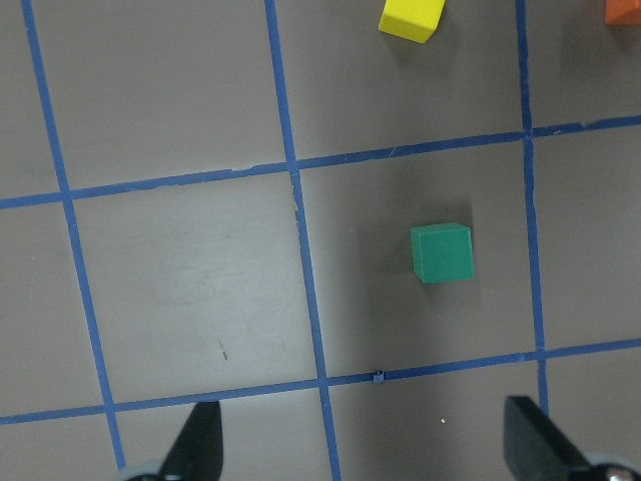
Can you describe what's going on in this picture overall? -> The camera looks down on a grey surface marked with a grid of blue lines. A green block sits inside one of the grid squares, with a yellow block and part of an orange-red block near the top edge. Two dark gripper fingers show at the bottom of the view.
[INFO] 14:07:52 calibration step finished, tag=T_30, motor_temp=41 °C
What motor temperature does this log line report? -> The log line reports a motor temperature of 41 °C.
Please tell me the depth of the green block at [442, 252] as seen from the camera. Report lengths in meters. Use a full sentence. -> The depth of the green block at [442, 252] is 0.439 meters.
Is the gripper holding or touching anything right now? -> No, nothing.
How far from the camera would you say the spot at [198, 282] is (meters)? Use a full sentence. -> As far as I can tell, the spot at [198, 282] is 0.497 meters from the camera.
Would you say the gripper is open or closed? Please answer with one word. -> Open
